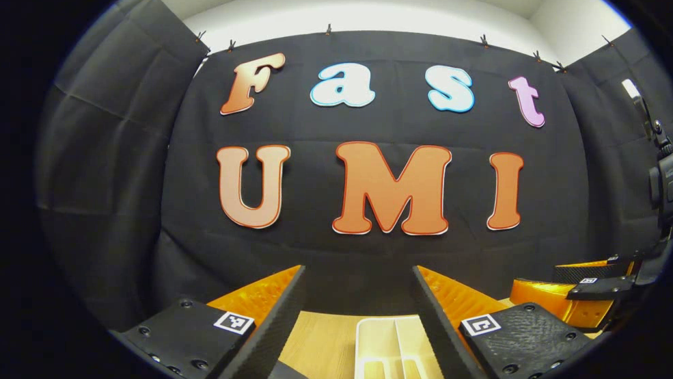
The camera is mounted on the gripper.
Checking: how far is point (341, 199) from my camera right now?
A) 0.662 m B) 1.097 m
A

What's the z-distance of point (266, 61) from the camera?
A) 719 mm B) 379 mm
A

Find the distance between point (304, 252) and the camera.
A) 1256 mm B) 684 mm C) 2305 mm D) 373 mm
B

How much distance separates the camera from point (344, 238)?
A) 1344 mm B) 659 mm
B

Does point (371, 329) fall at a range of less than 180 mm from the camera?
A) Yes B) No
B

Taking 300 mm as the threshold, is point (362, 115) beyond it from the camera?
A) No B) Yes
B

